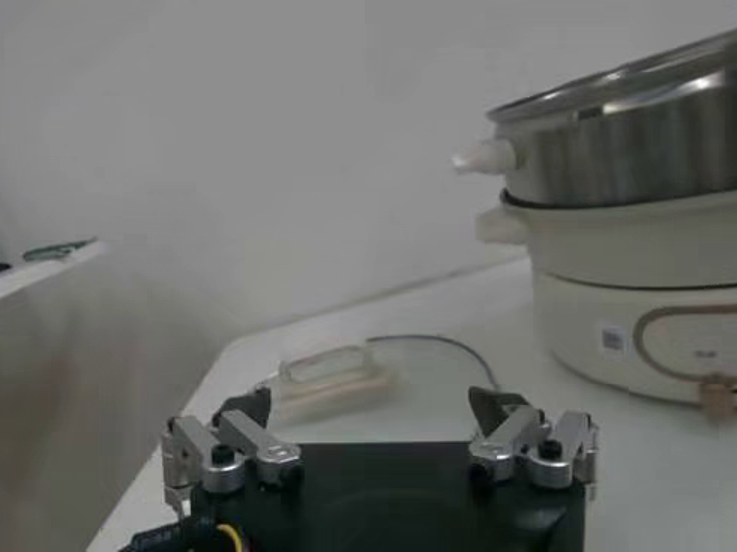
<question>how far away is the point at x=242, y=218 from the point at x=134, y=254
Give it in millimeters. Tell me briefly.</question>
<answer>roughly 185 mm</answer>
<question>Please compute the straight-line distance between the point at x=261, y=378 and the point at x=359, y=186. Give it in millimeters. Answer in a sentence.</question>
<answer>It comes to 305 mm.</answer>
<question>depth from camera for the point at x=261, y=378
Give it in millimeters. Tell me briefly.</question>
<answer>587 mm.</answer>
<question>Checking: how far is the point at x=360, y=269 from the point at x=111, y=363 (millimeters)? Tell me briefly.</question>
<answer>About 450 mm, straight-line.</answer>
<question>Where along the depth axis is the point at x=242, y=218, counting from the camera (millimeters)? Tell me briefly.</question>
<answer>Maybe 731 mm.</answer>
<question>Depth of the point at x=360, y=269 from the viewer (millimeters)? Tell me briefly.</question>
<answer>747 mm, roughly.</answer>
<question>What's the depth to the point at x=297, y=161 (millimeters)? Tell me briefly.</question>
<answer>Roughly 707 mm from the viewpoint.</answer>
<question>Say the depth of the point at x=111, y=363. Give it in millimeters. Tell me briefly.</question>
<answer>Looks like 801 mm.</answer>
